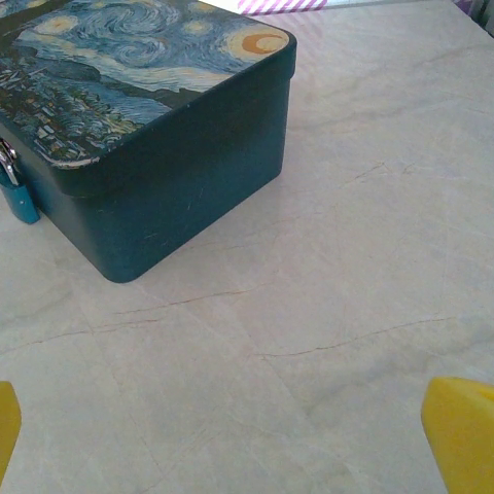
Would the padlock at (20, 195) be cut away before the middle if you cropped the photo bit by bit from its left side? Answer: yes
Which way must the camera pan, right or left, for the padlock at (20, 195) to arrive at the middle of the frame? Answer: left
